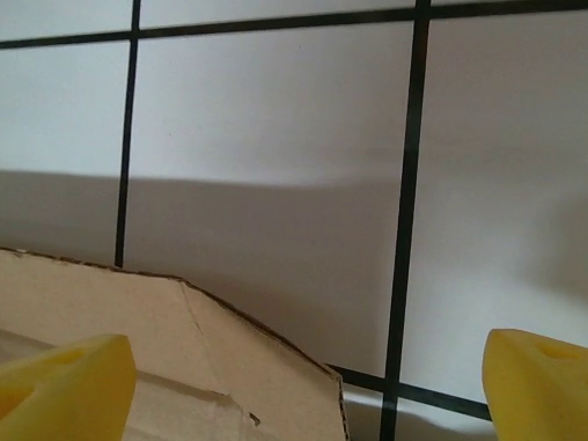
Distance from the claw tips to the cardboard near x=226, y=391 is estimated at 6.2 centimetres.
